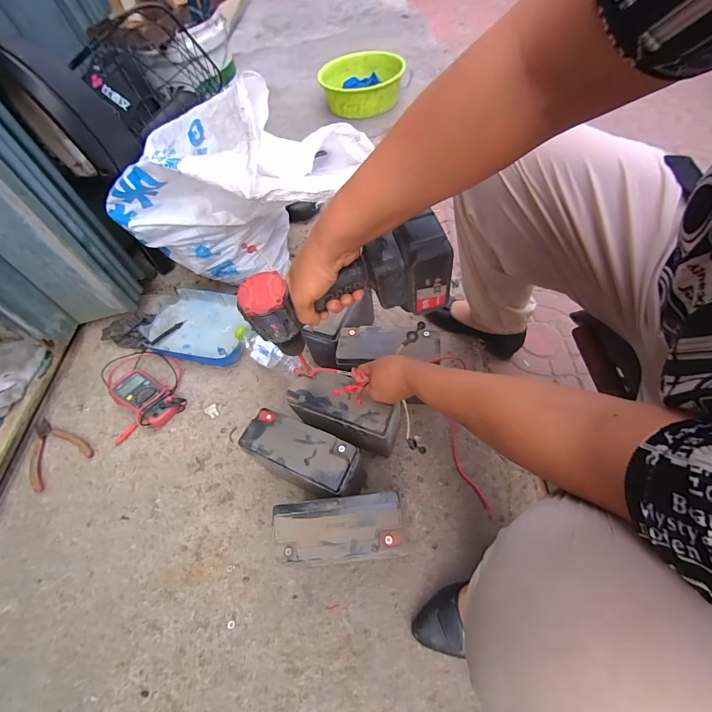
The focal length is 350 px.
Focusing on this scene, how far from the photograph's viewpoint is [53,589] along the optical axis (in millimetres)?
578

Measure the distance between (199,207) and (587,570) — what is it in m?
0.794

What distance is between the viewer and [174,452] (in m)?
0.703

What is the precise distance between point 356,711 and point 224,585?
26.8cm

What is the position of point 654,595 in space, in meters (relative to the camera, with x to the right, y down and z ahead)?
(0.145, 0.116, 0.169)

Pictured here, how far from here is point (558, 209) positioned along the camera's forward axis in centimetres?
40.5

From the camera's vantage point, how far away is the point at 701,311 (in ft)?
0.670

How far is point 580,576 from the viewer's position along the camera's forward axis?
182mm

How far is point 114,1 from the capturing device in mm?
945

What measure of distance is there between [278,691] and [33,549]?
1.606 ft

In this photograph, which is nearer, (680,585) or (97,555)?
(680,585)

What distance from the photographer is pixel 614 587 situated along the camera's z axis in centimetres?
17.4

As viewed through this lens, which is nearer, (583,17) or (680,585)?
(680,585)

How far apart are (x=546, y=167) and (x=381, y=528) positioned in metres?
0.473

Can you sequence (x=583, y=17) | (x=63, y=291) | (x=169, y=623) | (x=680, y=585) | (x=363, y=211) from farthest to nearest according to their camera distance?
1. (x=63, y=291)
2. (x=169, y=623)
3. (x=363, y=211)
4. (x=583, y=17)
5. (x=680, y=585)

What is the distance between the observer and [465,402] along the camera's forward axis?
35.0 cm

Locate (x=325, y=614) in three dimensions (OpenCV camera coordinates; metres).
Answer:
(-0.049, 0.409, 0.548)

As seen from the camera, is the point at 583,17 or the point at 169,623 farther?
the point at 169,623

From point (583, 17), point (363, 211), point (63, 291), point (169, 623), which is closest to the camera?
point (583, 17)

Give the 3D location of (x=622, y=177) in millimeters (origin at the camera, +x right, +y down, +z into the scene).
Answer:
(287, -192, 374)

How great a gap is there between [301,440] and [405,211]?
1.168ft

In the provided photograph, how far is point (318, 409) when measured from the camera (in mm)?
557

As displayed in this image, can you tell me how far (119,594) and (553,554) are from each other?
693mm
